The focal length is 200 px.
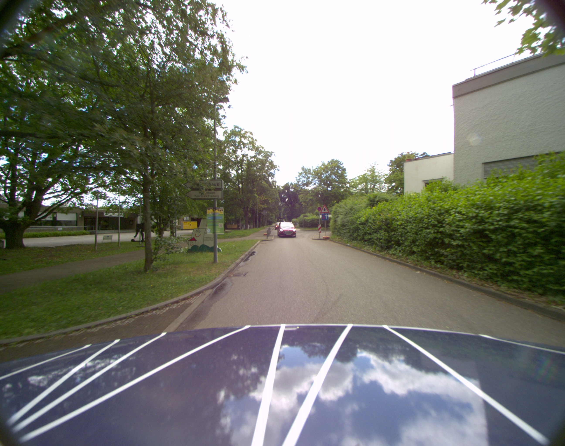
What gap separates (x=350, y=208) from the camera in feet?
46.5

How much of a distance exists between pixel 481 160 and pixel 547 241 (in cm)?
860

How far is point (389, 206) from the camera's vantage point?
32.4 ft

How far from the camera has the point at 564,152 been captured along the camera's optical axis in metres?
7.93

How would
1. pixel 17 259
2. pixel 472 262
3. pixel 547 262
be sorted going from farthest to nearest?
pixel 17 259 > pixel 472 262 > pixel 547 262

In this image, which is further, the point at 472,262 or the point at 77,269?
the point at 77,269

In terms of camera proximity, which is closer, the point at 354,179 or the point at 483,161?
the point at 483,161

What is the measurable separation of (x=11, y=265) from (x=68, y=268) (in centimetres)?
272

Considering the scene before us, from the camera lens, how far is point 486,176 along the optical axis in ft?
31.0

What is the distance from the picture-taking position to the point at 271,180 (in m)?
35.2

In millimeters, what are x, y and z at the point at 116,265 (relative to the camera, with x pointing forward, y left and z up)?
(8815, 7432, -1793)

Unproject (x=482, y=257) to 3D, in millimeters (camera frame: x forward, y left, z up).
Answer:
(4420, -4431, -715)

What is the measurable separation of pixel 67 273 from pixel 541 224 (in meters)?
13.3

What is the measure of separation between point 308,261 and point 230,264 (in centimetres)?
314

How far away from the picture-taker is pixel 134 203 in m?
21.9

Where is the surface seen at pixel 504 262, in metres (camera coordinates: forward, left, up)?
(3.99, -4.43, -0.75)

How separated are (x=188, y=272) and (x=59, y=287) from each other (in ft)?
9.57

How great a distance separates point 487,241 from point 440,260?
1536 mm

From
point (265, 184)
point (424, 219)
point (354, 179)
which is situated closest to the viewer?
point (424, 219)

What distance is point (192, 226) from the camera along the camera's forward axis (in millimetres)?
50026

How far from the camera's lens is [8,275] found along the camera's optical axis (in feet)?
23.5

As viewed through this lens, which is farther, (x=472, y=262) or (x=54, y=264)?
(x=54, y=264)

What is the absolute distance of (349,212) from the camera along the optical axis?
46.6 ft
